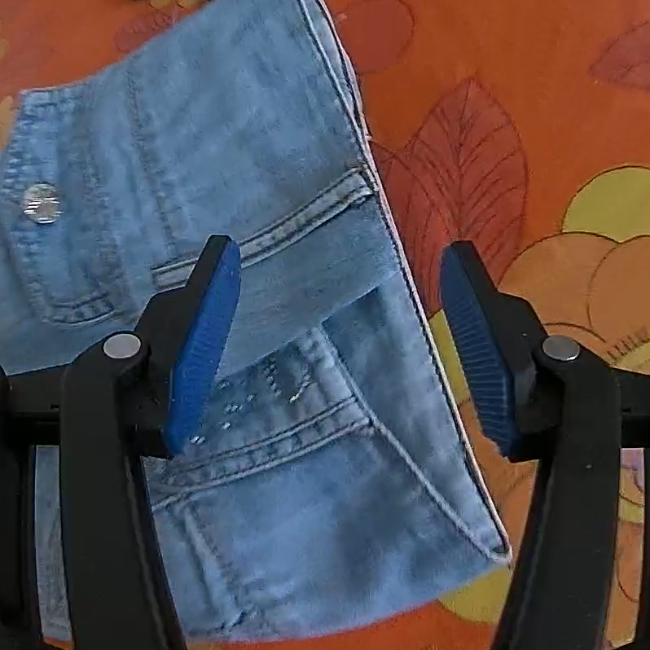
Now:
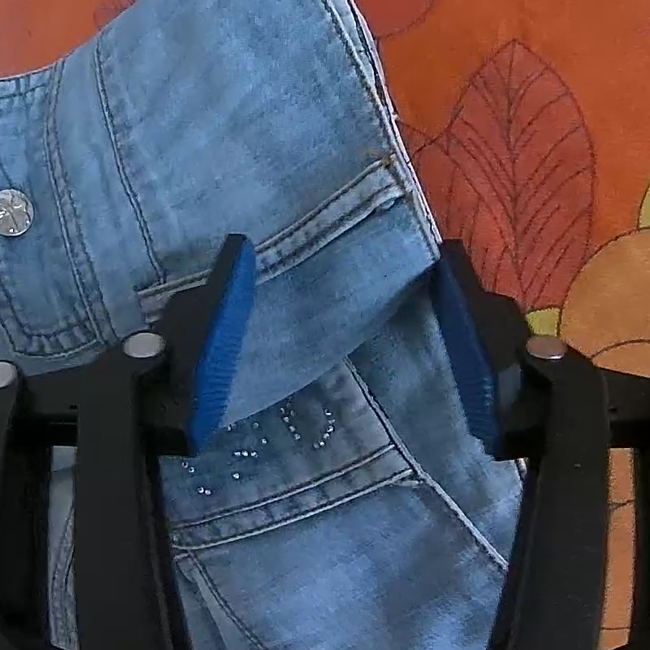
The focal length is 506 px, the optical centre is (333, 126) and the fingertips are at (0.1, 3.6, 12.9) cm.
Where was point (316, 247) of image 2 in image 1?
[304, 232]
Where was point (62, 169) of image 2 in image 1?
[93, 169]
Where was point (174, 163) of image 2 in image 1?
[191, 166]
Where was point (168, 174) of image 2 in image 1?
[185, 175]
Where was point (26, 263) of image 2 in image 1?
[55, 246]
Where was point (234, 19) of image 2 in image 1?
[244, 55]
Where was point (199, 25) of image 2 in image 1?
[216, 58]
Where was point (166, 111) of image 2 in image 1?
[186, 124]
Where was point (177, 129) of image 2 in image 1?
[194, 139]
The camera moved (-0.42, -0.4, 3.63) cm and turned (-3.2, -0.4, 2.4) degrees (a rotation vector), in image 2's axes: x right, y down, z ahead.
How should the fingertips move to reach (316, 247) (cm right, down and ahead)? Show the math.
Match in image 1: (304, 232)
Lens distortion: small
With the camera's turn undone = (304, 232) rotated by (3.2, 0.4, -2.4) degrees = (312, 204)
Disparity in y = 204 - 247 = -43 px
Pixels from centre = 204 - 126 = 78 px
Depth = (focal length × move down - pixels from centre × move ahead) / disparity = (506 × (-0.4) - 78 × 3.63) / (-43) = (-202.4 - 283.14) / (-43) = -485.54 / (-43) = 11.3 cm
Right of the camera = (x - centre x) × depth / focal length = (316 - 333) × 11.3 / 506 = -0.4 cm
Down from the camera = (y - centre y) × depth / focal length = (247 - 126) × 11.3 / 506 = 2.7 cm
Offset = (right, down, depth) - fingertips = (-0.4, 2.7, 11.3) - (0.1, 3.6, 12.9) = (-0.5, -0.9, -1.6) cm
Is that point where the fingertips would close? maybe
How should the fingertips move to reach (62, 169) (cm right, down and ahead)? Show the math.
Match in image 1: (93, 169)
Lens distortion: too large to triangulate
Depth by eye ≈ 15.0 cm
Right of the camera ≈ -9.0 cm
Down from the camera ≈ 1.4 cm
Offset = (right, down, depth) - fingertips = (-9.0, 1.4, 15.0) - (0.1, 3.6, 12.9) = (-9.1, -2.2, 2.1) cm
Is that point where the fingertips would close? no
